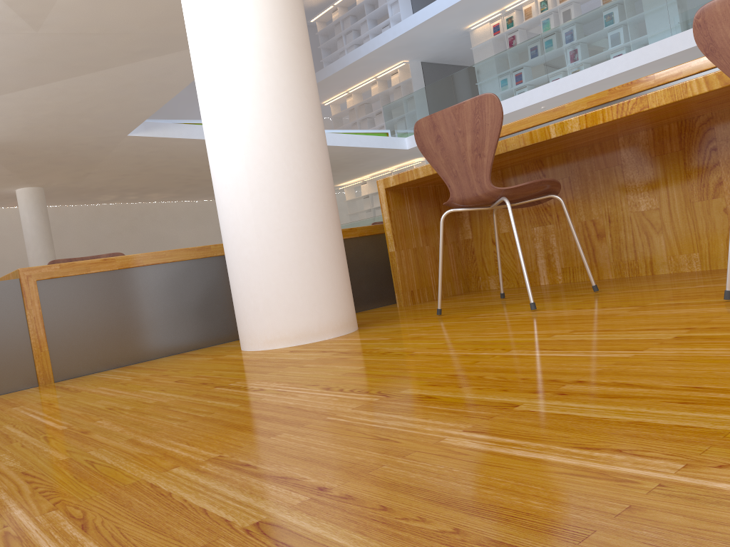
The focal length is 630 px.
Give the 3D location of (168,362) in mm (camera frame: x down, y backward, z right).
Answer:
(316, -2248, -698)

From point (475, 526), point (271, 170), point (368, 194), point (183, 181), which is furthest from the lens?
point (368, 194)

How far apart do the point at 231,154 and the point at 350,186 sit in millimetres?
13068

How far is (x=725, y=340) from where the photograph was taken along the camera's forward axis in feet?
3.58

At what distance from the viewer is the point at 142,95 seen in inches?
297

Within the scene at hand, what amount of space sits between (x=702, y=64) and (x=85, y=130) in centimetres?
784

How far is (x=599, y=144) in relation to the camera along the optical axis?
255cm

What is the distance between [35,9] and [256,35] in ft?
12.5

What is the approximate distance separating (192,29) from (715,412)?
2.00 metres

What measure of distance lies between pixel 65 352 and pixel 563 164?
6.87 feet

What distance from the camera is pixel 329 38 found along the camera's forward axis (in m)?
17.0

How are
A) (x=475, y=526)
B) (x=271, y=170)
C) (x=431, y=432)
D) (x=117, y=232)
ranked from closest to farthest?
(x=475, y=526) → (x=431, y=432) → (x=271, y=170) → (x=117, y=232)

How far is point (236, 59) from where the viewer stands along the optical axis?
2.07 metres

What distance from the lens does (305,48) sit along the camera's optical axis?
2.20 meters

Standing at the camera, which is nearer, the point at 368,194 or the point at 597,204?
the point at 597,204

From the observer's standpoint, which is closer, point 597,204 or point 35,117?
point 597,204

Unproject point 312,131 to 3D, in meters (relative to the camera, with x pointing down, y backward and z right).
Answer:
(-0.49, -2.17, -0.18)

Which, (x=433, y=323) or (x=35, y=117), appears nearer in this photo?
(x=433, y=323)

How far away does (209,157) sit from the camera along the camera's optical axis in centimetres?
221

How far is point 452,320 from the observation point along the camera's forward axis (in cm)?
208

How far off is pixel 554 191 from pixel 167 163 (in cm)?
951

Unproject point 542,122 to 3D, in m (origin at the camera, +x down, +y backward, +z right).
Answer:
(-0.66, -2.78, 0.78)

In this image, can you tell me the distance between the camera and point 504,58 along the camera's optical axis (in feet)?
32.4
